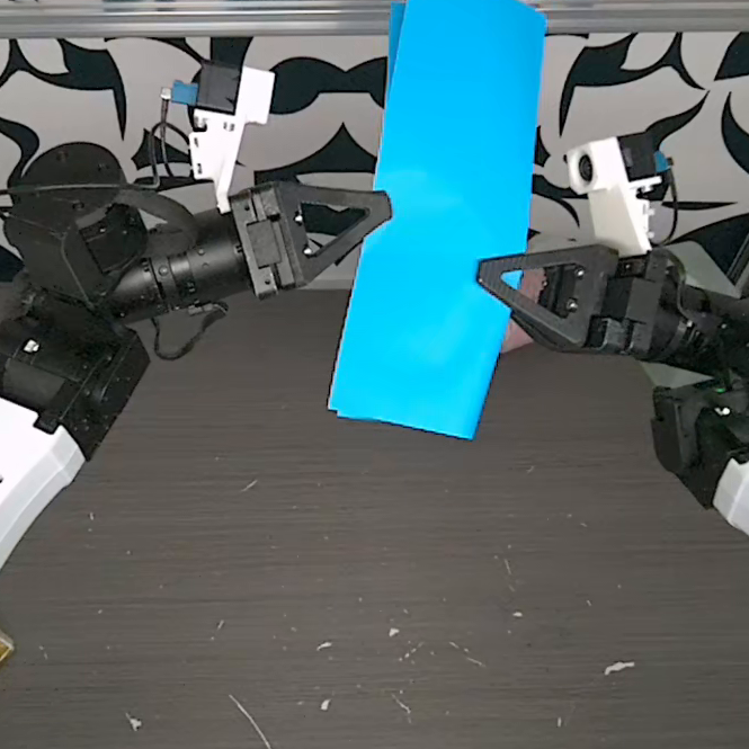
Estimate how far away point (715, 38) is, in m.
0.987
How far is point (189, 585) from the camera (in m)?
0.944
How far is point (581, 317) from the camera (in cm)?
53.9
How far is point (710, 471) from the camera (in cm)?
57.1
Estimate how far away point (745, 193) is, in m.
1.135
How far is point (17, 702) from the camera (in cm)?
86.6
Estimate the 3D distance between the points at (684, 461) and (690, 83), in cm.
64.3
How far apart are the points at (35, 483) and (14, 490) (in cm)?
1.4
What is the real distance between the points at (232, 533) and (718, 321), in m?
0.607
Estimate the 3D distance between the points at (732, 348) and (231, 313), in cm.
31.9
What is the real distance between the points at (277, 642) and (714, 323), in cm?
55.4
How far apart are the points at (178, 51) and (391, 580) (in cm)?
65.2
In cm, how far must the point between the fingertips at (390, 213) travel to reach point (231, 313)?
12.4
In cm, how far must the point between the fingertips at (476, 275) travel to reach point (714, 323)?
16.0
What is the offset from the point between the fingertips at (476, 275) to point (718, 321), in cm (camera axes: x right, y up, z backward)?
15.9, -2.9, -1.0
